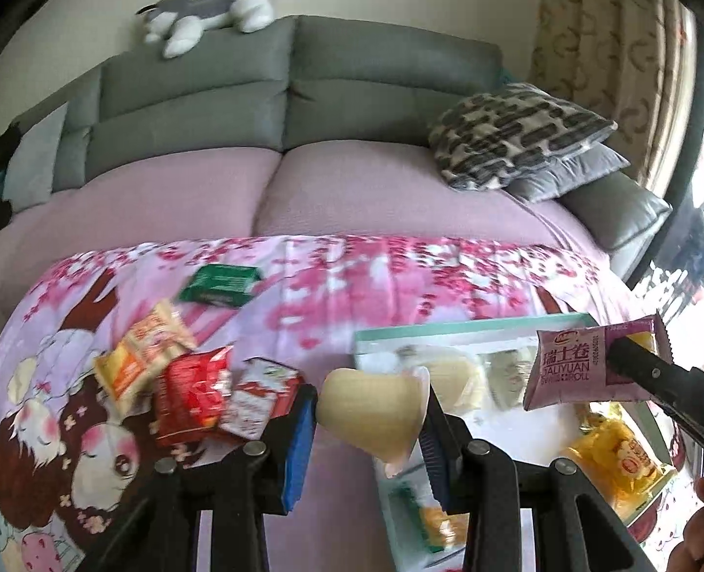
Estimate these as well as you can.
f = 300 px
Given point (433, 324) and the pale yellow wrapped cake at (371, 411), the farther one from the lens is point (433, 324).
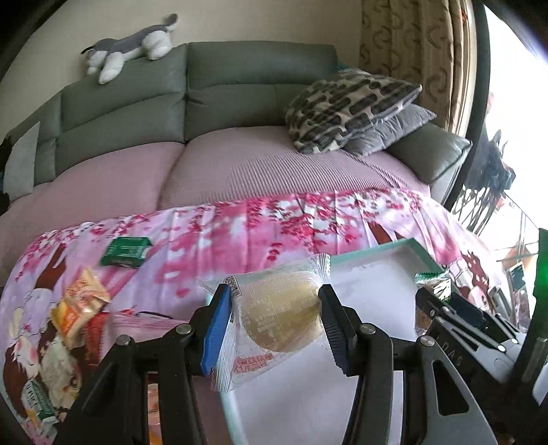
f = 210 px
Given point (142, 349) and point (172, 321), the farther one from the lens is point (172, 321).
